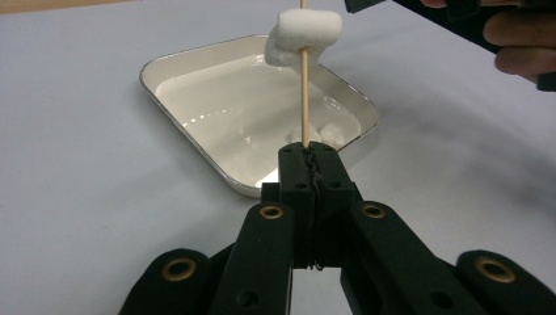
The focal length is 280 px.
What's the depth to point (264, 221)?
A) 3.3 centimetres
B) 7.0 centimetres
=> B
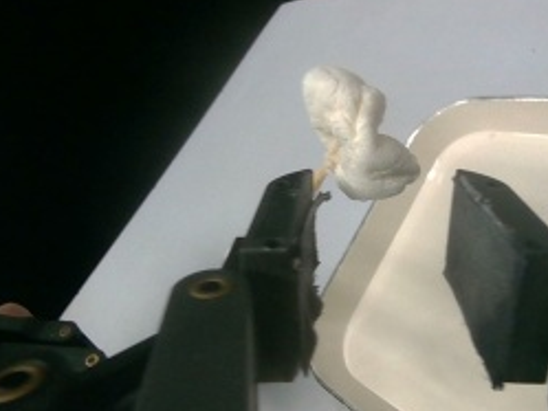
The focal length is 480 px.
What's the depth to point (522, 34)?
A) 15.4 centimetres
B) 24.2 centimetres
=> B
